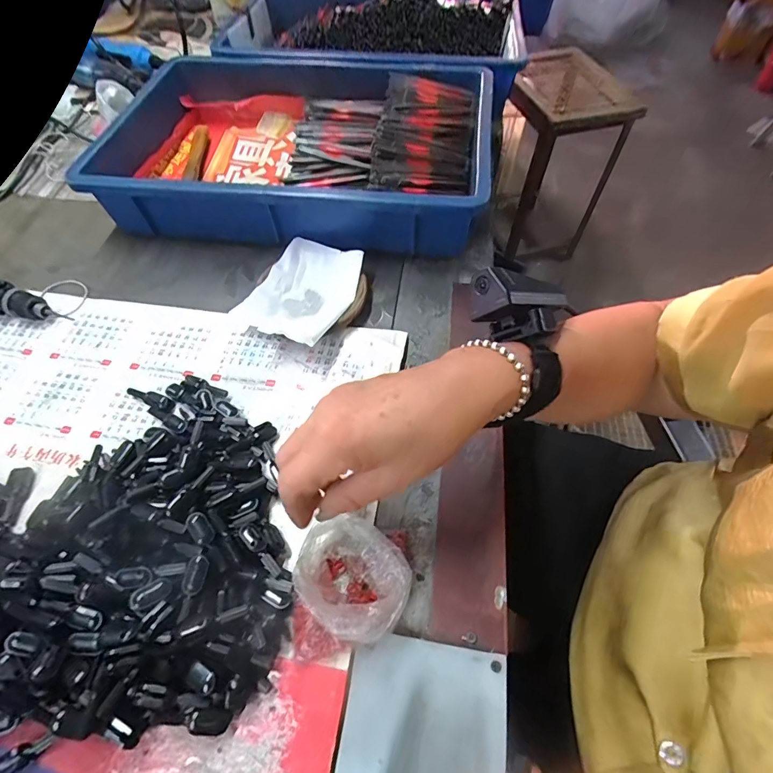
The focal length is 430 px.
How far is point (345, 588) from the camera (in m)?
0.260
